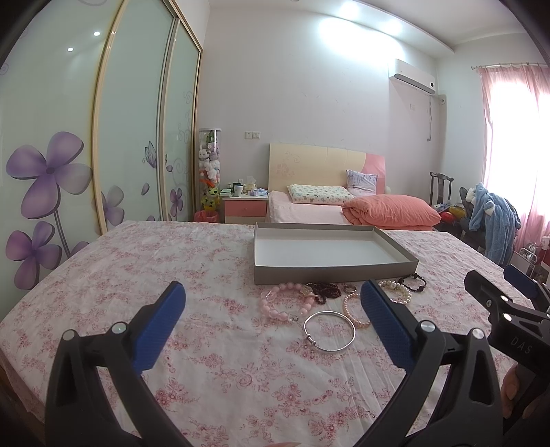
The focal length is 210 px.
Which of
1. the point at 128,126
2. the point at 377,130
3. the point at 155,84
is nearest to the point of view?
the point at 128,126

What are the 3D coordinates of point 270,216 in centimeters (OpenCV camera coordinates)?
(-3.1, -7.2, 183.9)

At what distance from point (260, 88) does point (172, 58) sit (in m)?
1.151

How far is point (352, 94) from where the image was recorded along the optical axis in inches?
85.18

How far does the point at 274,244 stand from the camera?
1.579ft

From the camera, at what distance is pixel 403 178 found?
256.2cm

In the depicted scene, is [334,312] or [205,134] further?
[205,134]

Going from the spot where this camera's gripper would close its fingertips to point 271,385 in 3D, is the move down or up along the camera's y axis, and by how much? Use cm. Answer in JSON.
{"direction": "down", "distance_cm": 12.7}

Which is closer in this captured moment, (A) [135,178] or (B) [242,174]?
(A) [135,178]

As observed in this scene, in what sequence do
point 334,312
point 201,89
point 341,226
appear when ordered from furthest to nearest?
point 201,89 → point 341,226 → point 334,312

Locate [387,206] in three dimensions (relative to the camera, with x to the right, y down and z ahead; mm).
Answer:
(804, -127, 1340)

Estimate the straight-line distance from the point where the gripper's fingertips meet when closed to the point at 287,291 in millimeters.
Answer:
208

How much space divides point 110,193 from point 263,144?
1.791 metres

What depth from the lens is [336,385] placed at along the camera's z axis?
16.4 cm

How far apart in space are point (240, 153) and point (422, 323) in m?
2.465

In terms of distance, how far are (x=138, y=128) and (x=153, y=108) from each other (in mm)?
257

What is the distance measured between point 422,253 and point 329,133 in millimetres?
2217

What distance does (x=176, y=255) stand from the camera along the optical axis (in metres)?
0.404

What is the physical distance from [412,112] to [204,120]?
284.4 centimetres

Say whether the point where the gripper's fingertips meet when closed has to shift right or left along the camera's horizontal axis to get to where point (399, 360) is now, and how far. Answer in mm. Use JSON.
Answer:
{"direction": "right", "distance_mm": 49}

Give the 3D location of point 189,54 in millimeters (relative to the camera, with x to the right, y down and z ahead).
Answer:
(-885, -1779, 1536)

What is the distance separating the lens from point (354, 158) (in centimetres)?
236.5

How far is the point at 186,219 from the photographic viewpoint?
86.32 inches

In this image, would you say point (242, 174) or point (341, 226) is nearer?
point (341, 226)

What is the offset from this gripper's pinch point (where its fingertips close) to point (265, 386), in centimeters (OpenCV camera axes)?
(-0.9, 12.7, 3.4)

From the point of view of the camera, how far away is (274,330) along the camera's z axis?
244 mm

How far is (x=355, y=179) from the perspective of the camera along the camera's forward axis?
7.576 feet
